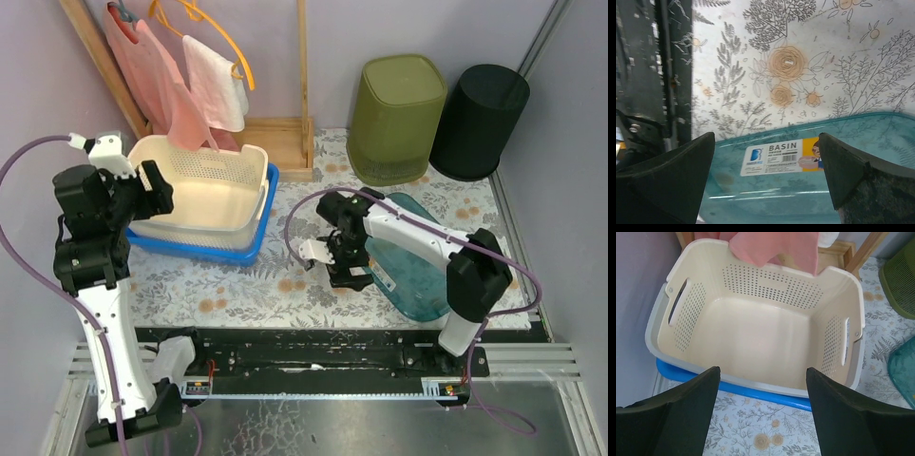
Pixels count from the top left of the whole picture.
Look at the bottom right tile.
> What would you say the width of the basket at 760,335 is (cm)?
37.6 centimetres
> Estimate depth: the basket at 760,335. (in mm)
521 millimetres
